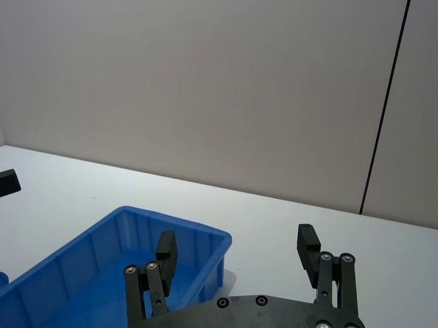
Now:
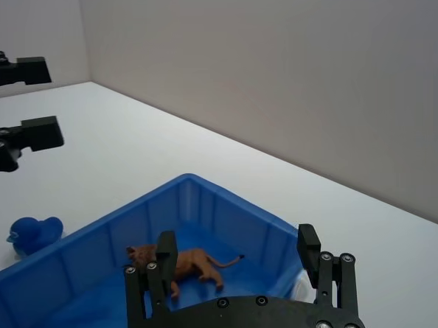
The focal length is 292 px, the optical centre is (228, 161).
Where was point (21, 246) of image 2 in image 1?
out of view
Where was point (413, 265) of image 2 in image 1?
hidden
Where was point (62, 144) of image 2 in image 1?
[19, 189]
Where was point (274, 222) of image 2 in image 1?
[199, 228]
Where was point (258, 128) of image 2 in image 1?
[179, 162]
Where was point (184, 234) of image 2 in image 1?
[127, 259]
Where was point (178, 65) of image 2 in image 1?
[98, 118]
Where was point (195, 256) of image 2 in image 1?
hidden
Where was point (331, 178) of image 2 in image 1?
[246, 191]
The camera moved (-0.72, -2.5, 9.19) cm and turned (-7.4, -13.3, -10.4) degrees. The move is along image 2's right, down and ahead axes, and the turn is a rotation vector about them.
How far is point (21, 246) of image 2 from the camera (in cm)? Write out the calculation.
Match in image 1: out of view, so can't triangulate
Depth ≈ 30.6 cm
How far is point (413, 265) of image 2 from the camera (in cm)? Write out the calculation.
Match in image 1: hidden, so can't triangulate
Depth ≈ 35.8 cm
